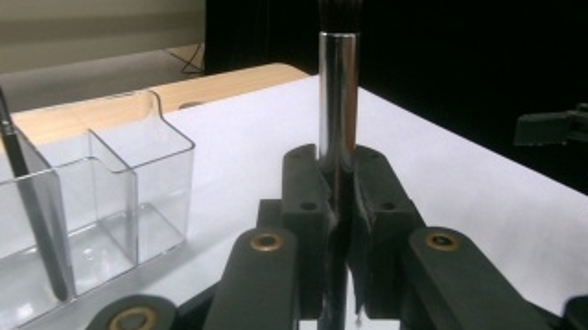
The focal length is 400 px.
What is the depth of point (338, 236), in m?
0.088
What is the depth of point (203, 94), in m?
0.556
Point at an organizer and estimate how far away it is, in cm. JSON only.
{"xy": [56, 229], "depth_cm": 20.7}
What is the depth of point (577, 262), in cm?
36.6
